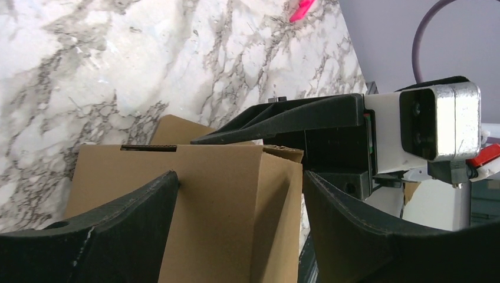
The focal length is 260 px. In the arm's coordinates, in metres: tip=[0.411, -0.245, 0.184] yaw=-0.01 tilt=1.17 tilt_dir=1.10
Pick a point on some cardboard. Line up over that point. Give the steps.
Cardboard: pixel (233, 241)
Where the gripper would land: (239, 176)
Offset right in the image ≈ -0.017 m
Offset up in the image ≈ -0.031 m
Image right, in the arm's axes = (cos(yaw), sin(yaw)) = (cos(-0.01), sin(-0.01)) = (1.000, -0.010)
Image up, in the arm's axes = (-sin(yaw), cos(yaw)) = (0.010, 1.000)
Move = offset right · image right + offset up · image up = -0.017 · (1.000, -0.010) + (-0.031) · (0.010, 1.000) = (-0.017, -0.031) m
Goal = tip + move = (0.411, -0.245) + (-0.017, -0.031) = (0.394, -0.276) m
Length of the move = √((-0.017)² + (-0.031)²) = 0.035 m
Lined up to begin with (within 0.02 m)? 0.035 ≥ 0.02, so no
